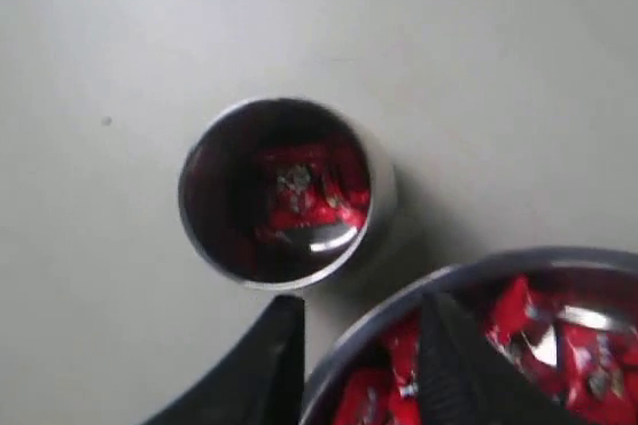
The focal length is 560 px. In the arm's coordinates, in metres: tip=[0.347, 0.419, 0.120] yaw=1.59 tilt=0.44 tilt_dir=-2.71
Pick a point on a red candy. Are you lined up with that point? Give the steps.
Red candy: pixel (360, 417)
Spot straight below the gripper: (413, 270)
Gap right in the picture ≈ -0.018 m
Gap up in the picture ≈ -0.057 m
Picture right, in the arm's axes = (cos(yaw), sin(yaw)) = (cos(1.59), sin(1.59)) = (-0.019, 1.000)
Picture up, in the arm's axes = (-sin(yaw), cos(yaw)) = (-1.000, -0.019)
Move = gap right * picture right + gap up * picture up = -0.018 * (-0.019, 1.000) + (-0.057) * (-1.000, -0.019) = (0.057, -0.017) m
Target = tip + move = (0.347, 0.419) + (0.057, -0.017) = (0.404, 0.402) m
Length of the move = sqrt(0.057^2 + (-0.017)^2) = 0.059 m
Lined up (within 0.02 m)? 0.059 >= 0.02, so no
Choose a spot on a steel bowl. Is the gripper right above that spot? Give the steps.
Steel bowl: pixel (223, 196)
Spot straight below the gripper: (413, 270)
Gap right in the picture ≈ -0.064 m
Gap up in the picture ≈ 0.030 m
Picture right, in the arm's axes = (cos(yaw), sin(yaw)) = (cos(1.59), sin(1.59)) = (-0.019, 1.000)
Picture up, in the arm's axes = (-sin(yaw), cos(yaw)) = (-1.000, -0.019)
Move = gap right * picture right + gap up * picture up = -0.064 * (-0.019, 1.000) + 0.030 * (-1.000, -0.019) = (-0.029, -0.065) m
Target = tip + move = (0.347, 0.419) + (-0.029, -0.065) = (0.318, 0.354) m
Length of the move = sqrt((-0.029)^2 + (-0.065)^2) = 0.071 m
Lined up (within 0.02 m)? 0.071 >= 0.02, so no
